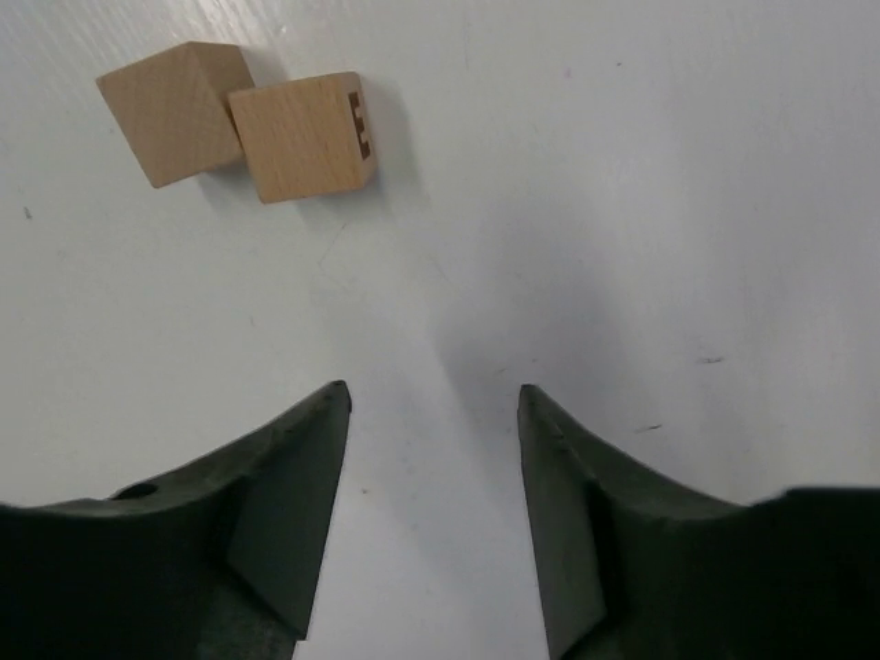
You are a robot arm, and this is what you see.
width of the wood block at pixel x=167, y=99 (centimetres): 3.8
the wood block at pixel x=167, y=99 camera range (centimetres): 14.0
